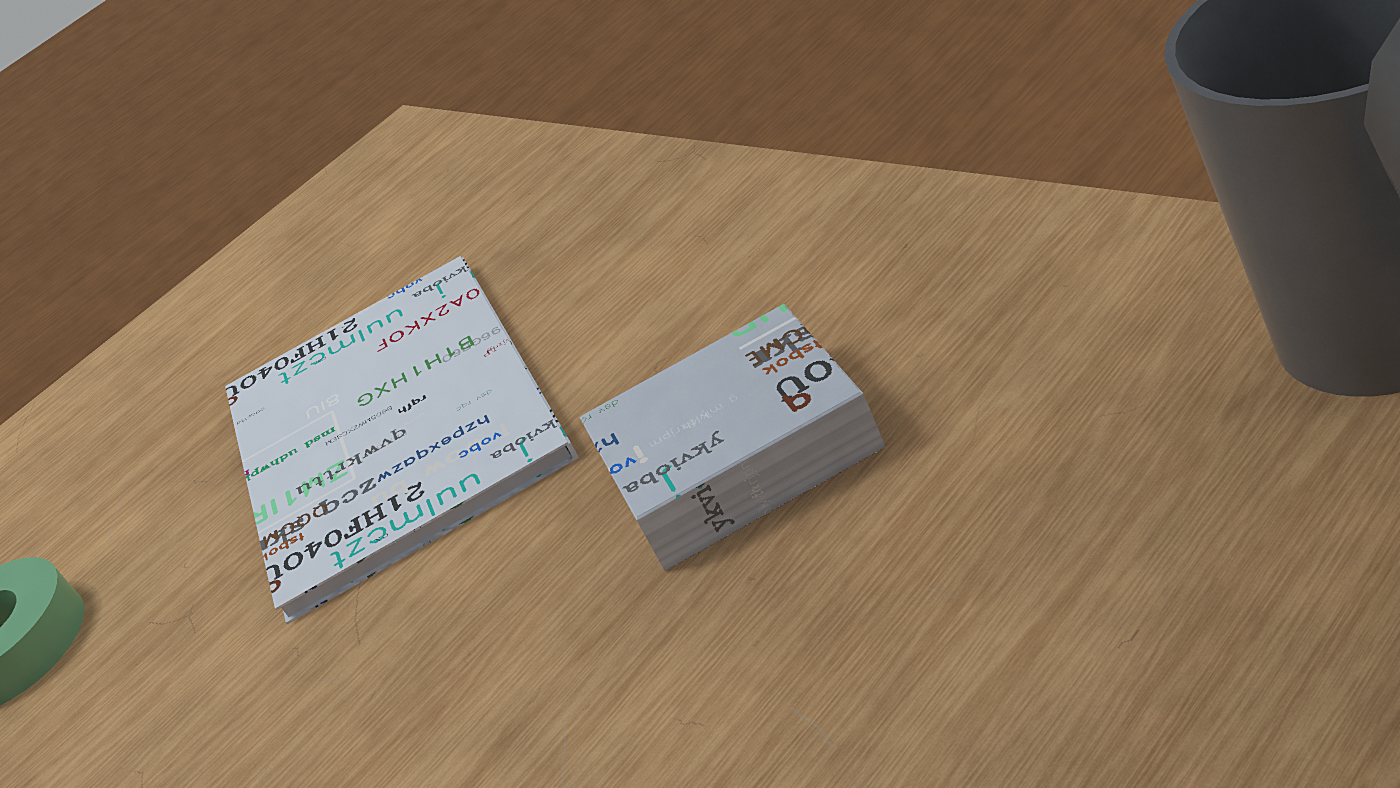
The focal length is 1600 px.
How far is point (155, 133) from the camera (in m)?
3.732
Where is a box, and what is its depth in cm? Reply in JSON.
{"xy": [731, 434], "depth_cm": 54.5}
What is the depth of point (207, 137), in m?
3.578
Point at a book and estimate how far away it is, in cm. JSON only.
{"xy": [388, 436], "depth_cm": 66.0}
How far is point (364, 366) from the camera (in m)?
0.713
